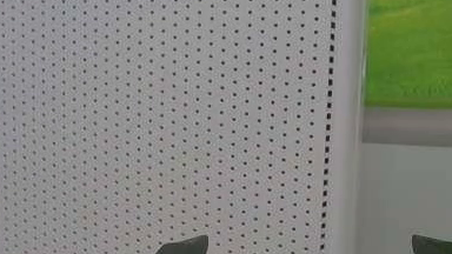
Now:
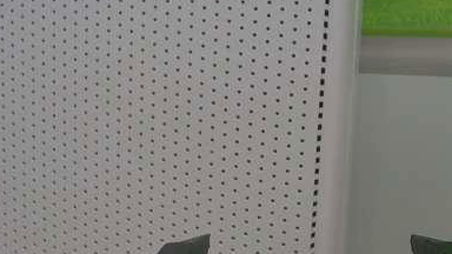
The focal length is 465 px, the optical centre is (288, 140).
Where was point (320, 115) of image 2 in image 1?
[322, 236]
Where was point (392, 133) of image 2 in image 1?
[395, 202]
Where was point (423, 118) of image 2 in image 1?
[426, 187]
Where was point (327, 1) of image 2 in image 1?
[327, 127]
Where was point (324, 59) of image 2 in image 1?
[324, 182]
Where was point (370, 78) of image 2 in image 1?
[372, 147]
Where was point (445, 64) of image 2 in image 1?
[447, 135]
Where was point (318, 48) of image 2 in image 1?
[318, 173]
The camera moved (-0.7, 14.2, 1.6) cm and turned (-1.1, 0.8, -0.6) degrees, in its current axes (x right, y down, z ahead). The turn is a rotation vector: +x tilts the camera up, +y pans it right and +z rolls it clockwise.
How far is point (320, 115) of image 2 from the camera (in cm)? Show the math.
Match in image 1: (322, 236)
Lens distortion: small
With the camera's turn undone = (322, 236) rotated by (1.1, -0.8, 0.6) degrees = (314, 227)
Parallax in y = 227 - 115 = 112 px
Pixels from centre = 227 - 140 = 87 px
Depth = (focal length * move down - pixels from centre * move ahead) / parallax = (465 * 14.2 - 87 * 1.6) / 112 = (6603 - 139.2) / 112 = 6463.8 / 112 = 57.7 cm
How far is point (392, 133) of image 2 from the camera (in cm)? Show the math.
Match in image 1: (395, 202)
Lens distortion: small
With the camera's turn undone = (395, 202) rotated by (1.1, -0.8, 0.6) degrees = (387, 194)
Parallax in y = 194 - 133 = 61 px
Pixels from centre = 194 - 140 = 54 px
Depth = (focal length * move down - pixels from centre * move ahead) / parallax = (465 * 14.2 - 54 * 1.6) / 61 = (6603 - 86.4) / 61 = 6516.6 / 61 = 106.8 cm
